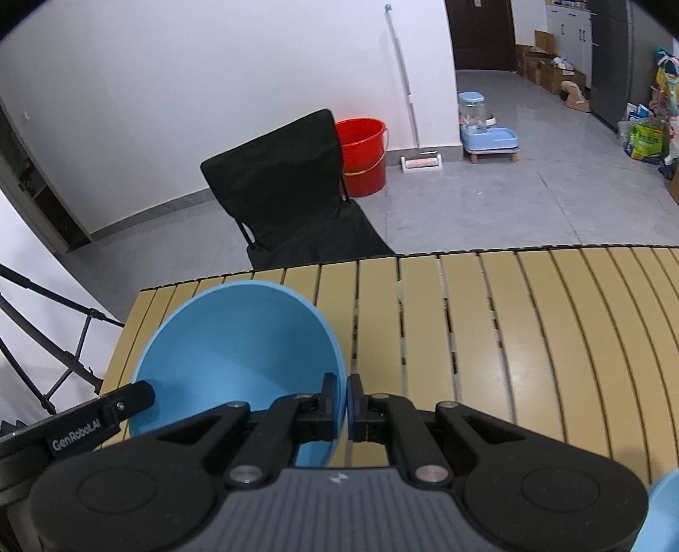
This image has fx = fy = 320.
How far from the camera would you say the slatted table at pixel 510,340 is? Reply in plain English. It's roughly 0.328 m from the lens.
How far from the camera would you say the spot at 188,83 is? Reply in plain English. It's roughly 1.282 m from the lens.
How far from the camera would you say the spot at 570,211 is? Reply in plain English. It's roughly 1.100 m from the lens.
